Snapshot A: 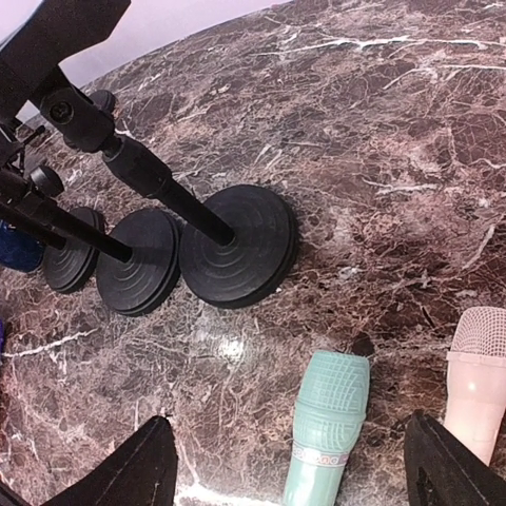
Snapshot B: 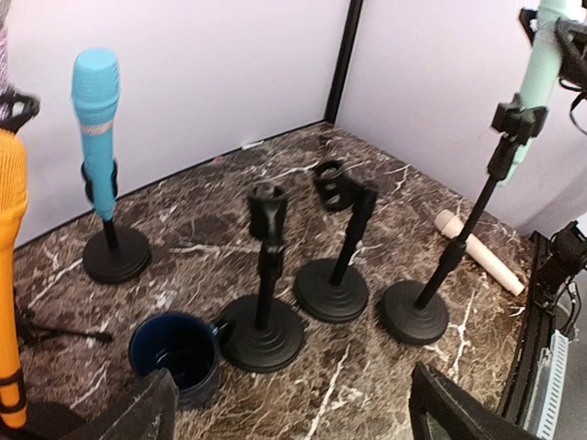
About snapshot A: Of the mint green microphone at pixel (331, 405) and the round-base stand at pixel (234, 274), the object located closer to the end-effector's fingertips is the mint green microphone.
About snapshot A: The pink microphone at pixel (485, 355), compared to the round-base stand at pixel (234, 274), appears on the right side in the image.
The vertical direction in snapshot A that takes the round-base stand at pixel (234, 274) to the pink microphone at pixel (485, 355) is down.
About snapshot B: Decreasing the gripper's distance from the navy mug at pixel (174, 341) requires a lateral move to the left.
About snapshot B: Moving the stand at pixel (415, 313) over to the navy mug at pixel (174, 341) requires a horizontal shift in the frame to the left.
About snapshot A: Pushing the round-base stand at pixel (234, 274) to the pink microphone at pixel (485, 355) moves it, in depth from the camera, closer
